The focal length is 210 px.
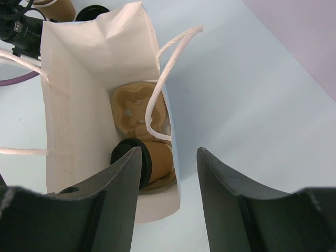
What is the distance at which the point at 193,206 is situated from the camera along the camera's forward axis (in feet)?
1.388

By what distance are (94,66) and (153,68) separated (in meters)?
0.099

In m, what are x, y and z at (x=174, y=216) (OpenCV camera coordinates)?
(0.011, 0.193, 0.421)

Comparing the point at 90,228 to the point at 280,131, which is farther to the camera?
the point at 280,131

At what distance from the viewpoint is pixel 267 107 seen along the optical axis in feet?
1.512

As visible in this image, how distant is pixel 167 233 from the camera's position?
16.30 inches

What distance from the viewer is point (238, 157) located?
17.35 inches

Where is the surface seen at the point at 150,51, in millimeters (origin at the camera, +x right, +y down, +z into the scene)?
(-27, -101, 291)

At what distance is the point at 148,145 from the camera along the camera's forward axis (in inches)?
13.51

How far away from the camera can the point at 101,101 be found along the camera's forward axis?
359 millimetres

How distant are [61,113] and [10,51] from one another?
42.3 cm

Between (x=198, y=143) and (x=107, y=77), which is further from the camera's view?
(x=198, y=143)

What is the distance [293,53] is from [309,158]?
0.242 m

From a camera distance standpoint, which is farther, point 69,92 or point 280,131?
point 280,131

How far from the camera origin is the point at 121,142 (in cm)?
34.2

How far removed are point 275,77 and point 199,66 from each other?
7.07 inches

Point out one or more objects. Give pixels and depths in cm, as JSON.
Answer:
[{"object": "moulded pulp tray", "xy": [134, 102], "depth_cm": 44.7}, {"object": "takeout coffee", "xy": [157, 164], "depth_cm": 34.1}, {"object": "white paper bag", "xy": [79, 104], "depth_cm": 26.7}]

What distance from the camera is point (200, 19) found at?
0.511 meters
